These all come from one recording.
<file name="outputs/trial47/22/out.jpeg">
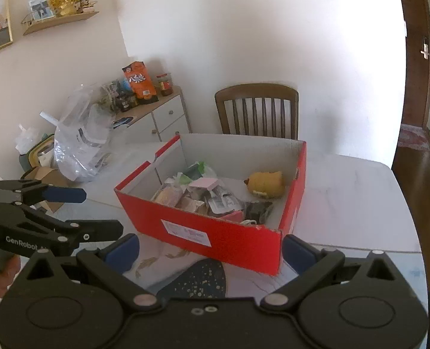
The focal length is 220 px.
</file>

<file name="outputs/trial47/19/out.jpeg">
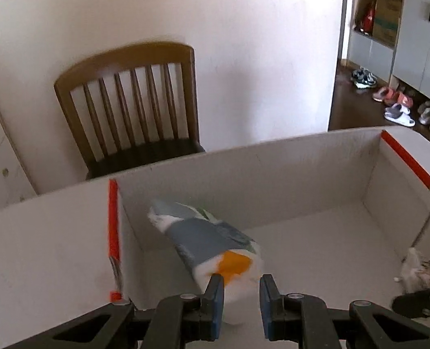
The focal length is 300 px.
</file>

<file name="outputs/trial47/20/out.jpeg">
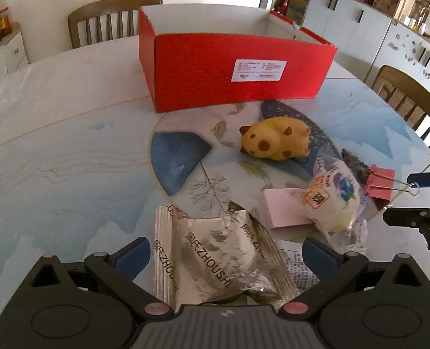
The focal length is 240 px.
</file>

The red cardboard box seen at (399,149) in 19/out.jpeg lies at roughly 27.1 centimetres from the camera.
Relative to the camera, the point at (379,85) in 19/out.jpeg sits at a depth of 233.0 centimetres.
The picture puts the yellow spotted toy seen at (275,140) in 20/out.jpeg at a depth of 24.3 centimetres.
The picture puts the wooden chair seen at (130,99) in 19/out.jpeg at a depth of 102.0 centimetres.
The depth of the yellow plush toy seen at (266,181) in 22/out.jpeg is 40.7 centimetres.
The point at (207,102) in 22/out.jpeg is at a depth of 131.3 centimetres.
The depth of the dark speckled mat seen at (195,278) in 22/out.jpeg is 31.4 centimetres.
